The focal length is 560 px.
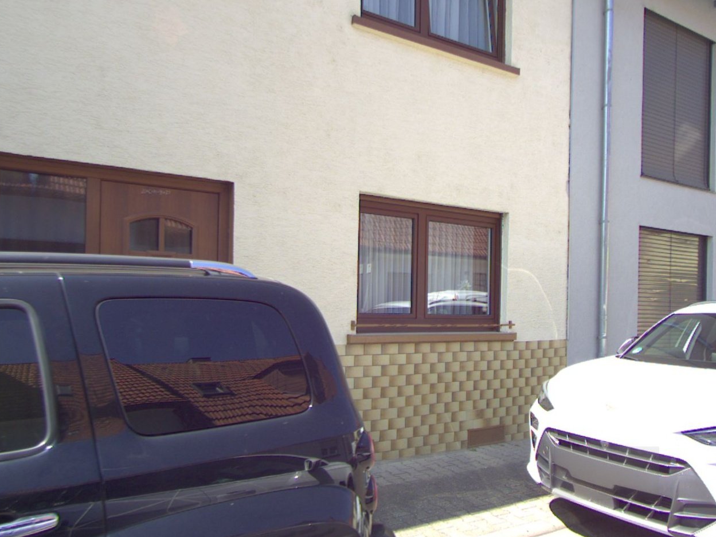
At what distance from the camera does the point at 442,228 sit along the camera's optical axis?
6.60 metres

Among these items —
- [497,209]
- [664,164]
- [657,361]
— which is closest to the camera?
[657,361]

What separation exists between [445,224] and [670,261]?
3.92 meters

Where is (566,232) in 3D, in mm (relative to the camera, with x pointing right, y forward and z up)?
(2541, 6997, 409)

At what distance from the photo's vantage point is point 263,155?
4873mm

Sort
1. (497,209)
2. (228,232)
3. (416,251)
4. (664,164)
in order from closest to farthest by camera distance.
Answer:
(228,232), (416,251), (497,209), (664,164)

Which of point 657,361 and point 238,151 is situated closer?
point 657,361

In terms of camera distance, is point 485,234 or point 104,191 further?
point 485,234

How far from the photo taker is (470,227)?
691 centimetres

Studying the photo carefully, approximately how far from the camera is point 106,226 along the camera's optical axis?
4303 millimetres

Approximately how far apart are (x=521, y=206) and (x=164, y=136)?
4011 mm

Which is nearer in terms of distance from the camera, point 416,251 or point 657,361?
point 657,361

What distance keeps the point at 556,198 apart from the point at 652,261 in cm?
234

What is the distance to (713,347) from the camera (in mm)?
5370

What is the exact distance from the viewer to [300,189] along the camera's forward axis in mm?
5028

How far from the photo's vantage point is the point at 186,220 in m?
4.64

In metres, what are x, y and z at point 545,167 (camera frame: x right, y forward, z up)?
(2.21, 6.81, 1.14)

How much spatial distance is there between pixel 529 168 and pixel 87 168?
15.5 feet

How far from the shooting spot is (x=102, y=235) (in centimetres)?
430

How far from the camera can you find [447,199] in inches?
235

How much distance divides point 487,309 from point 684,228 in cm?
417

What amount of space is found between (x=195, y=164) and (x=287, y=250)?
103 centimetres

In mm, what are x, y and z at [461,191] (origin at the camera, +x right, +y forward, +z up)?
(1097, 6073, 785)
